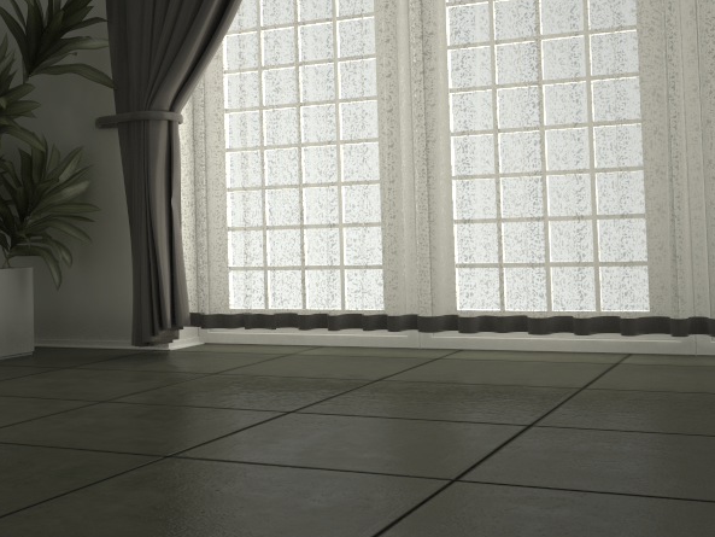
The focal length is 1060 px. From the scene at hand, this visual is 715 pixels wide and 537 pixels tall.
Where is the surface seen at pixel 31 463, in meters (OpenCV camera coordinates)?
(-0.67, 0.40, 2.17)

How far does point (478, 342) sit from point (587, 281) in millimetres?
631

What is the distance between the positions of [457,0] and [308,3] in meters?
0.59

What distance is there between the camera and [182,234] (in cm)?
430

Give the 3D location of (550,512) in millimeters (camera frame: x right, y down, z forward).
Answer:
(304, 385, 1766)

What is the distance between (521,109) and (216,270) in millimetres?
1349

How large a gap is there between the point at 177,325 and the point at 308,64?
1.11 meters

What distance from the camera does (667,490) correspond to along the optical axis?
6.25ft

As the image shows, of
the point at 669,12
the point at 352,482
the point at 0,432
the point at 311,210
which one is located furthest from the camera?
the point at 311,210

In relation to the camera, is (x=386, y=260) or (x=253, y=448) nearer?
(x=253, y=448)

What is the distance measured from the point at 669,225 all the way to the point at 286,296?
1426mm

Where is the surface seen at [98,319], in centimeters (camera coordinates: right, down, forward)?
(-110, 22, 449)

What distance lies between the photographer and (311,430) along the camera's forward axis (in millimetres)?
2507

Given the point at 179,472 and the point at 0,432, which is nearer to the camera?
the point at 179,472

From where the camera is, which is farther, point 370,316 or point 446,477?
point 370,316

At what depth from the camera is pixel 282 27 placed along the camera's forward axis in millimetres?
4057

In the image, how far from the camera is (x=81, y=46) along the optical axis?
4.21 m

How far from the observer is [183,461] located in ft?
7.14

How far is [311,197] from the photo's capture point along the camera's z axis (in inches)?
158

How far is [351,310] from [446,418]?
142cm

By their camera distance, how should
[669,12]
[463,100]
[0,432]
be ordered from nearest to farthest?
1. [0,432]
2. [669,12]
3. [463,100]

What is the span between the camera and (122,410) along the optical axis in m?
2.82

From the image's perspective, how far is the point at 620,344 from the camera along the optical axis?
3921mm
